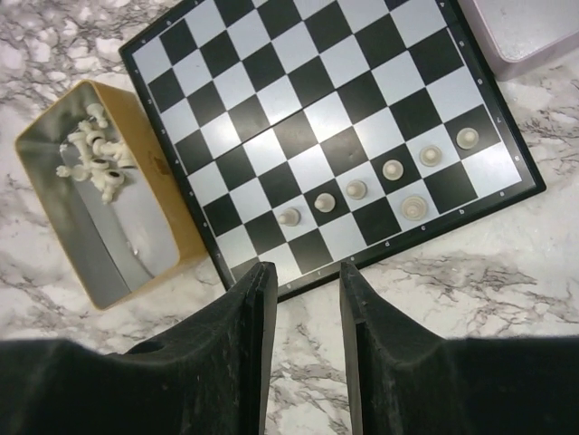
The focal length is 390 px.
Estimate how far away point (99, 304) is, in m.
0.372
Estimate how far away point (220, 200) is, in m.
0.359
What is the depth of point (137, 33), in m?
0.385
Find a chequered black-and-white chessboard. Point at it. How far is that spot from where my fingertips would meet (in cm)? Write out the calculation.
Where the fingertips would meet: at (306, 270), depth ~ 14.9 cm
Chequered black-and-white chessboard: at (298, 91), depth ~ 32.9 cm
Forward = object depth - fingertip depth = 32.9 - 14.9 = 18.0 cm
Right of the fingertips ~ -1.4 cm
Down from the fingertips ~ -12.7 cm
Total distance = sqrt(forward**2 + right**2 + down**2) = sqrt(18.0**2 + (-1.4)**2 + (-12.7)**2) = 22.1 cm
